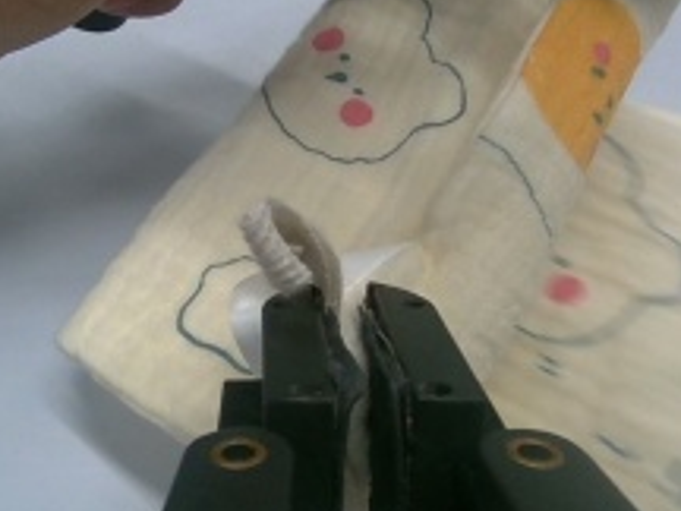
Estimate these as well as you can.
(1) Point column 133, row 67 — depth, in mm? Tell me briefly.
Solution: Point column 133, row 67 sits 245 mm from the camera.
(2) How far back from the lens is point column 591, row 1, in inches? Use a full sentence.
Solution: In this image, the depth of point column 591, row 1 is roughly 5.8 in.
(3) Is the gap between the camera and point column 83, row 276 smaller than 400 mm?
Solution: Yes.
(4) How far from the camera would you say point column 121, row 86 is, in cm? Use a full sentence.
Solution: The range from the camera to point column 121, row 86 is 23.9 cm.
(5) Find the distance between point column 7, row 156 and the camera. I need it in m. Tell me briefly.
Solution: Point column 7, row 156 is at a depth of 0.223 m.
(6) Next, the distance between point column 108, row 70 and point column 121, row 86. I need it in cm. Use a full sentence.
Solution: A straight line from point column 108, row 70 to point column 121, row 86 would be 1.2 cm long.
